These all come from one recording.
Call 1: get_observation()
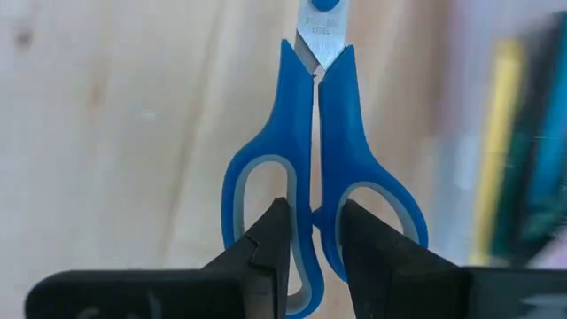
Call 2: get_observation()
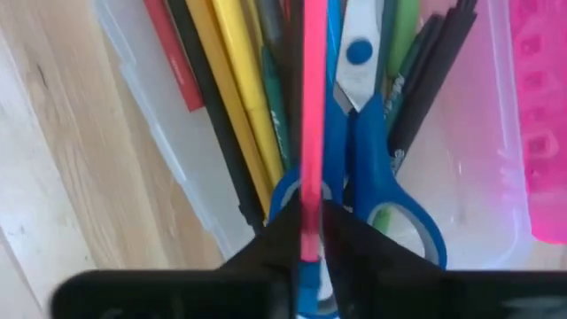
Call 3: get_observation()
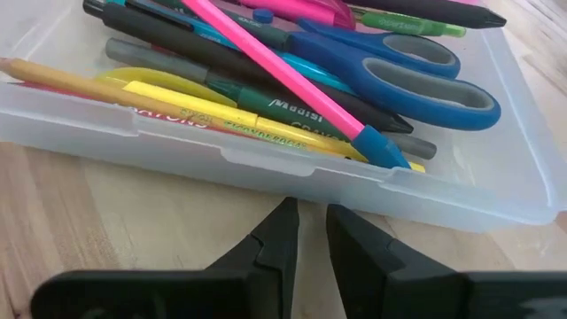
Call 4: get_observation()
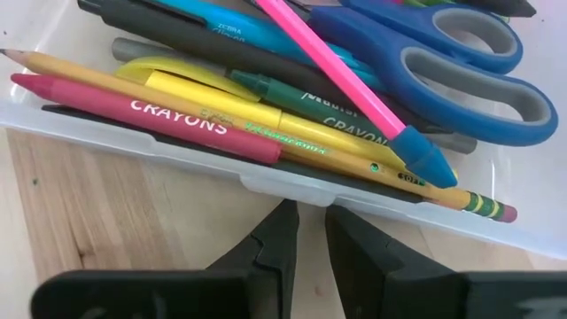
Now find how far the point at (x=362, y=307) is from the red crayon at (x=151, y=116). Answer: 0.086 m
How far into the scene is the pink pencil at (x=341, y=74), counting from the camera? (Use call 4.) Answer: 0.093 m
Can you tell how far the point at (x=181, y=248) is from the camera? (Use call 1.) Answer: 0.150 m
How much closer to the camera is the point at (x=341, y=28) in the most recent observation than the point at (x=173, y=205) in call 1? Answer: 0.041 m
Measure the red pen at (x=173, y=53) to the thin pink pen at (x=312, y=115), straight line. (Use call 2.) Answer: 0.073 m
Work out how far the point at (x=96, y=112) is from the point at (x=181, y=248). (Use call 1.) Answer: 0.078 m
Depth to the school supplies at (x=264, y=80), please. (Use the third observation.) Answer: 0.108 m
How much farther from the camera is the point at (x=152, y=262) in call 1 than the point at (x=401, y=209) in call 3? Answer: 0.041 m
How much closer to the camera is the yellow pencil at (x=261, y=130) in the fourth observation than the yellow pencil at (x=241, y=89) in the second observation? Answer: 0.024 m
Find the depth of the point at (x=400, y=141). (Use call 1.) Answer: 0.165 m
